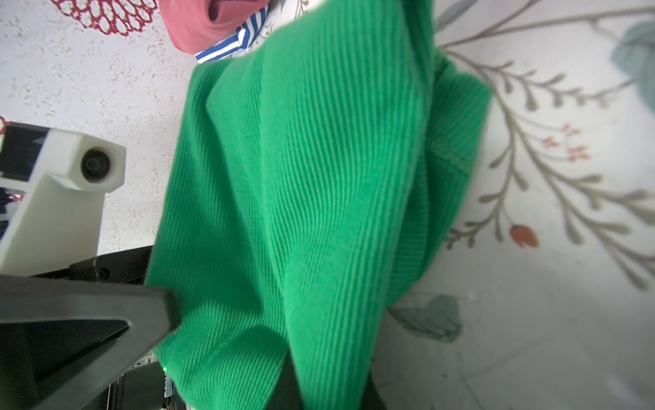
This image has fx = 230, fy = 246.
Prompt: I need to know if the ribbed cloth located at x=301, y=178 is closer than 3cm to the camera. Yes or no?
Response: No

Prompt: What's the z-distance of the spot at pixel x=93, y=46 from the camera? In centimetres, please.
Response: Approximately 41.0cm

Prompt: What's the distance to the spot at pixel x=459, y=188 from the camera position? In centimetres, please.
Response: Approximately 7.0cm

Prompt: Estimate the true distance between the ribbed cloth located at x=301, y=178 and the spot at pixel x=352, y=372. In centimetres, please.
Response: Approximately 5.2cm

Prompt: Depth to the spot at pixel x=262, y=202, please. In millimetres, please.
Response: Approximately 95mm

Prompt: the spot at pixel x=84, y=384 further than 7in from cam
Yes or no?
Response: No

